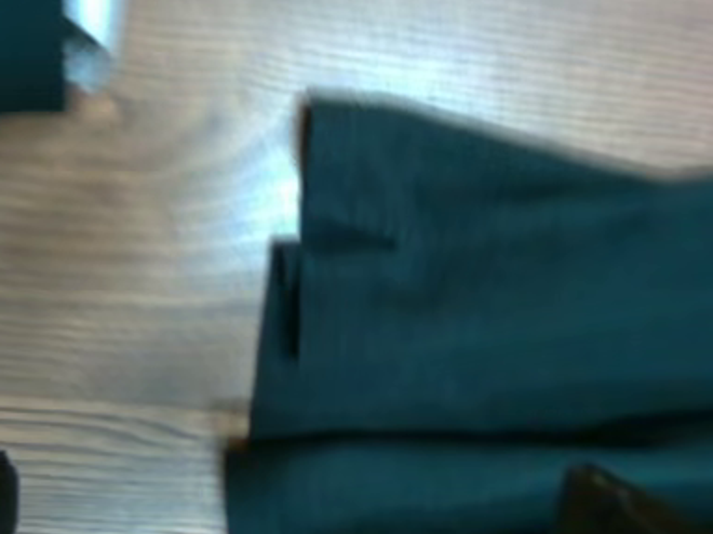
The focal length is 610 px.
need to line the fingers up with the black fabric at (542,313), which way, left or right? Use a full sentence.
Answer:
Relative to the end effector, the black fabric at (542,313) falls on the right.
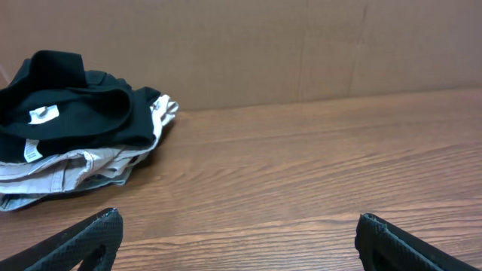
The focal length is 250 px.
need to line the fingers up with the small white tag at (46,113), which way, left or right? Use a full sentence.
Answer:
Relative to the end effector, the small white tag at (46,113) falls on the left.
